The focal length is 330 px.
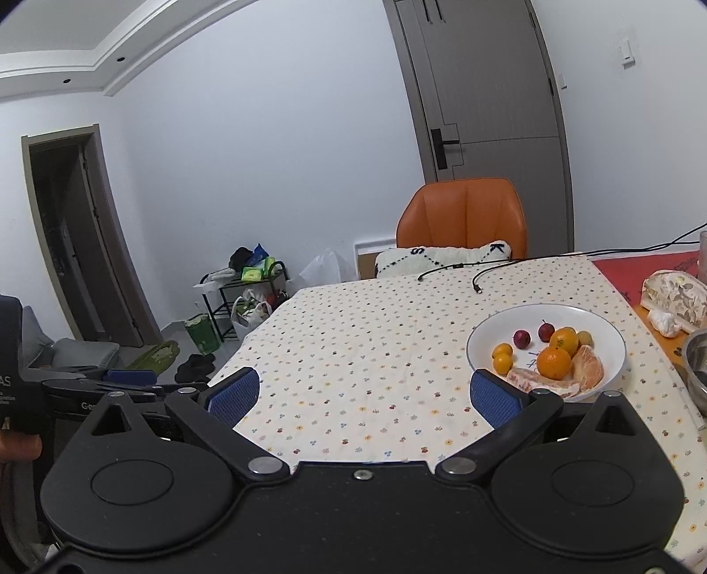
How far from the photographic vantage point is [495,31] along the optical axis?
1.339 metres

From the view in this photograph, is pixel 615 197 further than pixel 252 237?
No

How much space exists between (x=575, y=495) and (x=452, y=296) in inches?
23.43

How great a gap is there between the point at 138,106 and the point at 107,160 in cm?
64.7

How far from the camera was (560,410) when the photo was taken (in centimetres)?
7.6

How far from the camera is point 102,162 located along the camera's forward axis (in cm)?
201.8

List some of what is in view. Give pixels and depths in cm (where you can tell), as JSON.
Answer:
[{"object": "metal bowl", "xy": [698, 367]}, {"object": "white bowl", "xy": [606, 324], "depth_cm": 35.0}]

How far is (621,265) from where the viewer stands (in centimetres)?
56.3

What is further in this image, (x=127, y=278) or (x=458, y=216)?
(x=127, y=278)

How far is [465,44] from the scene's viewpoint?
142.0cm

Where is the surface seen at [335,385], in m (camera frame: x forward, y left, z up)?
(0.444, 0.039, -0.129)

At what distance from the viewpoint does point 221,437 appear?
0.064m

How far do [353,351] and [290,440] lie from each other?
0.195 metres

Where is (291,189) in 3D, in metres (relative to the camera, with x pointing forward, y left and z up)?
(2.004, 0.460, 0.655)

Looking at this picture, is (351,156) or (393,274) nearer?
(393,274)

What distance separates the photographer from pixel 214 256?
232.3 cm

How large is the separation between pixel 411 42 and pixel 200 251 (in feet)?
6.831

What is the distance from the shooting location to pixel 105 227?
219.0 centimetres
